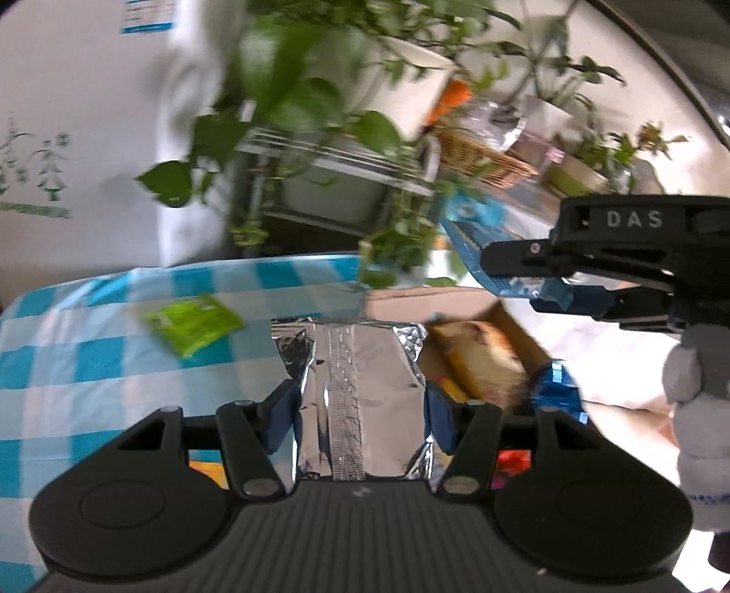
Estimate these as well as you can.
Operator: Tell me the distance between the camera and the spot at (209, 69).
Robot: 30 centimeters.
Operator: How far from the camera would you say the spot at (174, 62) is?
Robot: 22 centimeters.
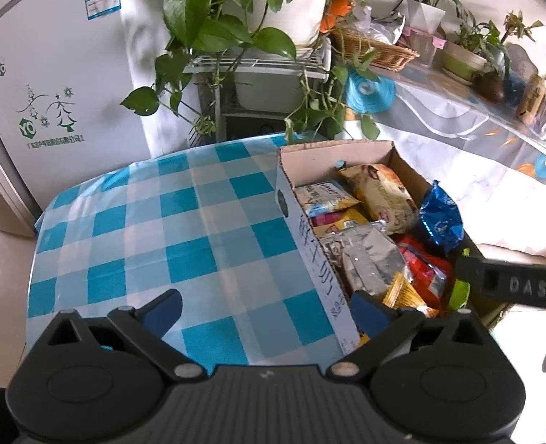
Operator: Tell me the distance between the camera and the spot at (400, 48).
Robot: 40 centimeters.
Operator: How far from the camera would you say the spot at (263, 31) is?
Robot: 29 centimeters.
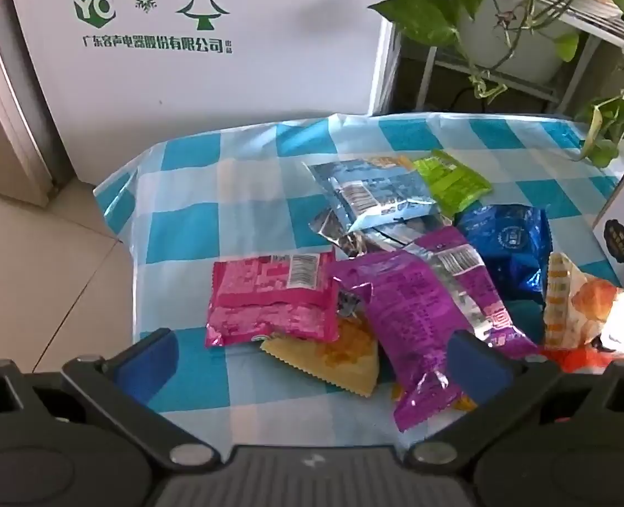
Operator: Tell me the distance between the camera and the spot at (574, 195).
Robot: 36 centimeters.
Operator: How far from the camera would you say the spot at (207, 51) is?
Robot: 40 centimeters.
